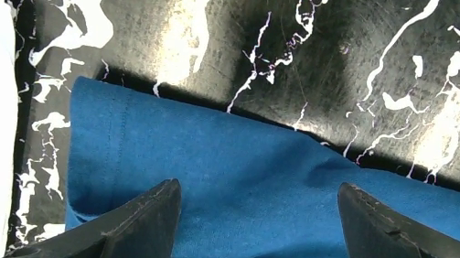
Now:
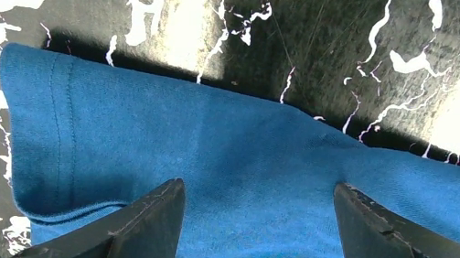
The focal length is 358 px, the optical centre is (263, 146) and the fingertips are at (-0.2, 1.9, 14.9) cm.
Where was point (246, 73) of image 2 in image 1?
[268, 106]
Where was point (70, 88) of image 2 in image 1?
[126, 114]
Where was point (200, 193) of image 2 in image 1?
[222, 203]
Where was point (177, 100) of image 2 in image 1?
[211, 126]
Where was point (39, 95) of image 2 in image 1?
[99, 119]
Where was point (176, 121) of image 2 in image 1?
[208, 143]
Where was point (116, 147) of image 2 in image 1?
[154, 164]
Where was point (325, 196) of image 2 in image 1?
[327, 208]
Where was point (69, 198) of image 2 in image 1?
[109, 204]
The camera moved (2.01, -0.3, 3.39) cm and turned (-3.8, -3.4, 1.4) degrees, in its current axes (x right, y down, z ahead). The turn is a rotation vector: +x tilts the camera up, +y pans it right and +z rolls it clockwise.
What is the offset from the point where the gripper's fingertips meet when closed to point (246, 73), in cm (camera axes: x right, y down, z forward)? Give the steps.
Same point in image 1: (268, 106)
Lens distortion: small
Without the rotation = (268, 106) rotated by (3.8, 3.4, -1.4) degrees = (288, 81)
Disparity in x = 288 − 246 = 42 px
Pixels from centre = 288 − 263 = 25 px
Depth = (focal length × move right − pixels from centre × move ahead) ÷ disparity = (358 × 2.01 − 25 × 3.39) ÷ 42 = (719.58 − 84.75) ÷ 42 = 634.83 ÷ 42 = 15.1 cm
Right of the camera = (x − centre x) × depth ÷ focal length = (246 − 263) × 15.1 ÷ 358 = -0.7 cm
Down from the camera = (y − centre y) × depth ÷ focal length = (73 − 146) × 15.1 ÷ 358 = -3.1 cm
From the fingertips = (right, down, depth) − fingertips = (-0.7, -3.1, 15.1) − (-0.2, 1.9, 14.9) = (-0.5, -5.0, 0.2) cm
Between the fingers? no
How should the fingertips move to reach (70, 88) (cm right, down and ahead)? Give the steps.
Same point in image 1: (126, 114)
Lens distortion: small
Without the rotation = (126, 114) rotated by (3.8, 3.4, -1.4) degrees = (148, 94)
Disparity in x = 148 − 70 = 78 px
Pixels from centre = 148 − 263 = -115 px
Depth = (focal length × move right − pixels from centre × move ahead) ÷ disparity = (358 × 2.01 − (-115) × 3.39) ÷ 78 = (719.58 − (-389.85)) ÷ 78 = 1109.43 ÷ 78 = 14.2 cm
Right of the camera = (x − centre x) × depth ÷ focal length = (70 − 263) × 14.2 ÷ 358 = -7.7 cm
Down from the camera = (y − centre y) × depth ÷ focal length = (88 − 146) × 14.2 ÷ 358 = -2.3 cm
From the fingertips = (right, down, depth) − fingertips = (-7.7, -2.3, 14.2) − (-0.2, 1.9, 14.9) = (-7.5, -4.2, -0.7) cm
Between the fingers? no
